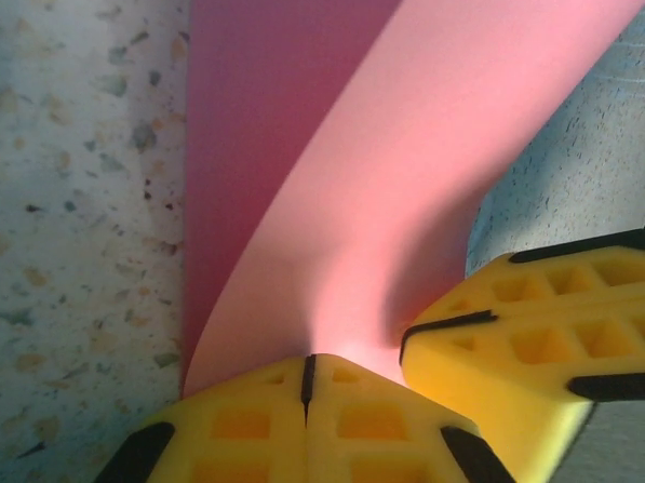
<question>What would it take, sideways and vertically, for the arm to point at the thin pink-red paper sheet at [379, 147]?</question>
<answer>1.4 centimeters to the right, 5.0 centimeters up</answer>
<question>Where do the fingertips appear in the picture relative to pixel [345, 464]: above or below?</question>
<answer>above</answer>
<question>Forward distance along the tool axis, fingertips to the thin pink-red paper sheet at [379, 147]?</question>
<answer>0.9 centimeters</answer>
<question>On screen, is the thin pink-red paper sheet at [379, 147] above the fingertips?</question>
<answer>yes</answer>
